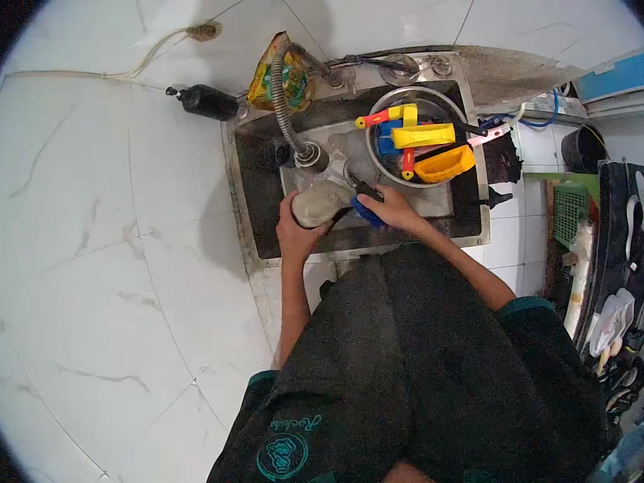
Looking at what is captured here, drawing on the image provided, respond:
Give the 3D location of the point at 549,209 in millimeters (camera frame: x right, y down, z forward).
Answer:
(1236, -190, 915)

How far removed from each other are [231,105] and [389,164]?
15.80 inches

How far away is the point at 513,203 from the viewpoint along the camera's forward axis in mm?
1024

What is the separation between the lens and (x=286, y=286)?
467mm

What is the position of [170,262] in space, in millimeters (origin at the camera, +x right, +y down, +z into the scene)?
(-280, 36, 391)

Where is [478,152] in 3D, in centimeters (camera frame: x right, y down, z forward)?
(32.7, -19.2, 42.4)

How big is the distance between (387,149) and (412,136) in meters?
0.09

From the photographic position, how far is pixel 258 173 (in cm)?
69.2

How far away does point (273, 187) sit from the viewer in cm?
73.0

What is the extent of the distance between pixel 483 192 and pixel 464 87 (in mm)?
243

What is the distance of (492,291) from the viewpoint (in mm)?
297

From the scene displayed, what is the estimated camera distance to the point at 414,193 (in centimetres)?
76.2

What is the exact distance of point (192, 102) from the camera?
421mm

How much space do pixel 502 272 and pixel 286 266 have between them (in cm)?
127.9

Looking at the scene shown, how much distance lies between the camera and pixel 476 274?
316 millimetres

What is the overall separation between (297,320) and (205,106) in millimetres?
499

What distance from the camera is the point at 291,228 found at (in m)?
0.48
